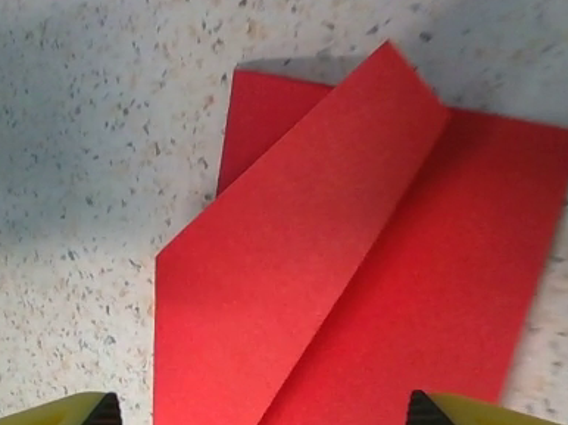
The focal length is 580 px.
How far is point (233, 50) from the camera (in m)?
0.170
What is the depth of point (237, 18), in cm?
16.8
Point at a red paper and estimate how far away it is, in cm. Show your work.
Position in the image: (364, 266)
Edge pixels: (157, 260), (503, 377)
Apparent size = √((503 - 157)² + (377 - 260)²) = 365 px
Real size ≈ 9.4 cm
Depth = focal length · real size / apparent size = 580 · 9.4 / 365 = 14.9 cm
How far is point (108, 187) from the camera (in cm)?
21.4
